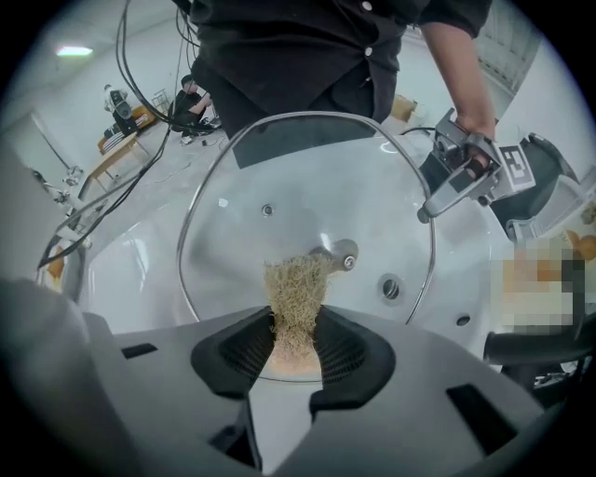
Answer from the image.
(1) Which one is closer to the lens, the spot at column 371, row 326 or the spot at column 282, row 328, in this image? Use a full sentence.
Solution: Between the spot at column 371, row 326 and the spot at column 282, row 328, the one that comes first in depth is the spot at column 371, row 326.
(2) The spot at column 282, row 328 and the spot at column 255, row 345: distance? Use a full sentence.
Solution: The real-world distance between the spot at column 282, row 328 and the spot at column 255, row 345 is approximately 23 mm.
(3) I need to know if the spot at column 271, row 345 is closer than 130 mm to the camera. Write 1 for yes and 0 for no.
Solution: 1
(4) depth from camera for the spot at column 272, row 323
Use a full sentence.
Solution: From the viewpoint of this photo, the spot at column 272, row 323 is 92 mm away.
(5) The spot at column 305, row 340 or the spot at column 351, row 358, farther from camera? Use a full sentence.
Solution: Of the spot at column 305, row 340 and the spot at column 351, row 358, the more remote from the camera is the spot at column 305, row 340.
